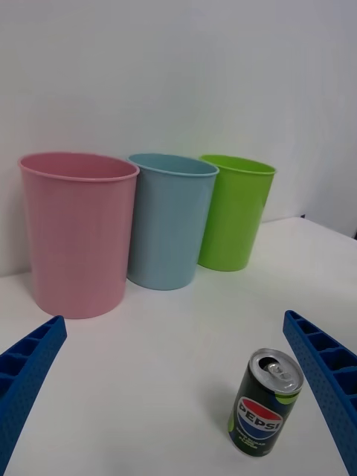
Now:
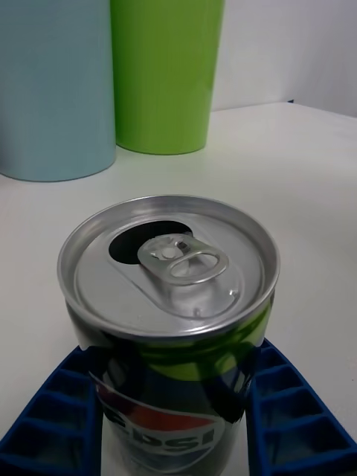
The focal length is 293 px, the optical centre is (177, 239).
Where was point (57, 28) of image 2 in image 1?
[189, 220]
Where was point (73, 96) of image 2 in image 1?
[187, 247]
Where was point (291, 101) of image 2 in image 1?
[303, 216]
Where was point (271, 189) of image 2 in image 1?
[294, 305]
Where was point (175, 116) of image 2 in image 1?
[234, 250]
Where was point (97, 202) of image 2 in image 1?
[194, 308]
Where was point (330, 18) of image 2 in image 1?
[332, 163]
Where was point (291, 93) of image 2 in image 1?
[304, 210]
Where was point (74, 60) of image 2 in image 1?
[192, 231]
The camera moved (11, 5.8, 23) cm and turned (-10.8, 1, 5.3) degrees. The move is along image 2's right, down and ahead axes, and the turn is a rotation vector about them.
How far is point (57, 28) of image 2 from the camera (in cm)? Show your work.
Match in image 1: (189, 220)
Lens distortion: small
Corrected for the turn = (189, 220) rotated by (10.8, -1, -5.3) degrees = (180, 162)
Parallax in y = 162 - 28 = 134 px
Pixels from centre = 162 - 239 = -77 px
Depth = (focal length * move down - pixels from centre * move ahead) / parallax = (293 * 5.8 - (-77) * 23) / 134 = (1699.4 - (-1771)) / 134 = 3470.4 / 134 = 25.9 cm
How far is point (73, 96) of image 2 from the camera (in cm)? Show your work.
Match in image 1: (187, 247)
Lens distortion: small
Corrected for the turn = (187, 247) rotated by (10.8, -1, -5.3) degrees = (180, 191)
Parallax in x = 180 - 73 = 107 px
Pixels from centre = 180 - 177 = 3 px
Depth = (focal length * move right - pixels from centre * move ahead) / parallax = (293 * 11 - 3 * 23) / 107 = (3223 - 69) / 107 = 3154 / 107 = 29.5 cm
